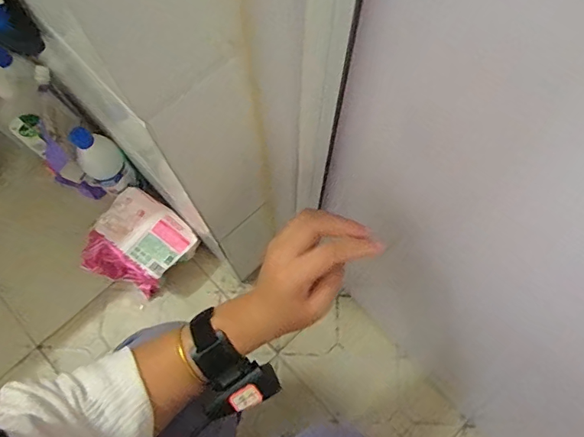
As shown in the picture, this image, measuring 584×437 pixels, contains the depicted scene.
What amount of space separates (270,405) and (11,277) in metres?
0.608

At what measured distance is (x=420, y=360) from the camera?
799 millimetres

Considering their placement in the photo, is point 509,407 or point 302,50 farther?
point 509,407

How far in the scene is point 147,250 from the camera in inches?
31.36

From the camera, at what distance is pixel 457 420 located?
78.2 cm

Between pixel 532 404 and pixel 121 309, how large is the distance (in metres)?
0.736

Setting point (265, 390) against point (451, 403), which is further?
point (451, 403)

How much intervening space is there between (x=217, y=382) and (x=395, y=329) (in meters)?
0.476

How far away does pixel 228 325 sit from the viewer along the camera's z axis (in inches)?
16.37

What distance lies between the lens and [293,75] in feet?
0.955

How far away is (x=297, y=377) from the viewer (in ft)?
2.650

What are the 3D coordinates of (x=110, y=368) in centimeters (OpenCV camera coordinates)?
(-16.4, 13.6, 41.3)

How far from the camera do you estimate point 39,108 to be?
75.0 centimetres

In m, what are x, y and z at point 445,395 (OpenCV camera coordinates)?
(0.263, 0.304, 0.784)

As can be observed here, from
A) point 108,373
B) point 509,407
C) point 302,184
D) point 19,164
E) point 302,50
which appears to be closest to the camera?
point 302,50

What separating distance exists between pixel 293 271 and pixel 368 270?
49.1 centimetres

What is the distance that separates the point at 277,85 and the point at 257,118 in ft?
0.217

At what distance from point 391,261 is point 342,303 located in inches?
4.72

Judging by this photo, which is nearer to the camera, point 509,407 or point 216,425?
point 216,425

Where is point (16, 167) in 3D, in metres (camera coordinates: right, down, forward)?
(-0.550, -0.101, 0.911)

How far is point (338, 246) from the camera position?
14.51 inches

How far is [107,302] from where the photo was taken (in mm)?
857

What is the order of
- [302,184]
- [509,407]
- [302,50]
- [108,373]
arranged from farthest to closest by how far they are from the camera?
[509,407] → [302,184] → [108,373] → [302,50]
